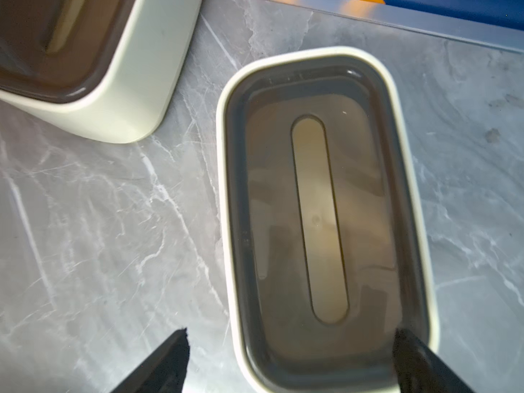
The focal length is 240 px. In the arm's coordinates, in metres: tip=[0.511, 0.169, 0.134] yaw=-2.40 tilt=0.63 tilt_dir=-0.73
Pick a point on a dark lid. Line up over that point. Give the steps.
Dark lid: pixel (329, 278)
Where the gripper would land: (299, 312)
Gap right in the picture ≈ 0.018 m
Gap up in the picture ≈ 0.018 m
Picture right, in the arm's axes = (cos(yaw), sin(yaw)) = (cos(-2.40), sin(-2.40)) = (-0.737, -0.675)
Picture up, in the arm's axes = (-sin(yaw), cos(yaw)) = (0.675, -0.737)
Move = gap right * picture right + gap up * picture up = 0.018 * (-0.737, -0.675) + 0.018 * (0.675, -0.737) = (-0.001, -0.025) m
New position = tip + move = (0.511, 0.169) + (-0.001, -0.025) = (0.510, 0.144) m
Distance to move = sqrt((-0.001)^2 + (-0.025)^2) = 0.025 m
Lined up before the move (within 0.02 m)? 0.025 >= 0.02, so no
